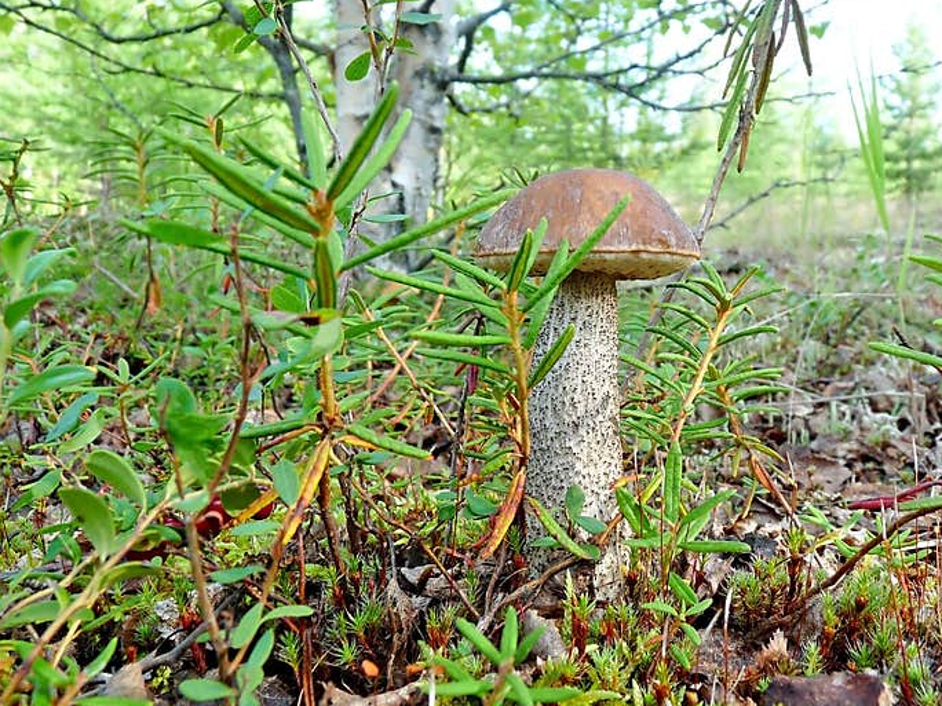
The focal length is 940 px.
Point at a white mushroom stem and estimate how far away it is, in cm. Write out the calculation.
Location: (577, 419)
Opposite edges: (580, 273), (594, 595)
Span in pixels = √((594 - 580)² + (595 - 273)²) = 322 px
Physical span ≈ 11.6 cm
Distance from the camera = focal length × physical span / span in pixels = 940 × 11.6 / 322 = 33.9 cm
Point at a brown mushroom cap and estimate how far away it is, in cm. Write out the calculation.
Location: (581, 215)
Opposite edges: (490, 218), (694, 237)
Span in pixels = √((694 - 490)² + (237 - 218)²) = 205 px
Physical span ≈ 6.7 cm
Distance from the camera = focal length × physical span / span in pixels = 940 × 6.7 / 205 = 30.7 cm
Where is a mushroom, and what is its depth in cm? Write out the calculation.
Location: (594, 341)
Opposite edges: (590, 168), (594, 593)
Span in pixels = √((594 - 590)² + (593 - 168)²) = 425 px
Physical span ≈ 15.1 cm
Distance from the camera = focal length × physical span / span in pixels = 940 × 15.1 / 425 = 33.4 cm
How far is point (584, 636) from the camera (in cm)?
30.0
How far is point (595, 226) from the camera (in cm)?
30.2
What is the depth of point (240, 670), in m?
0.229
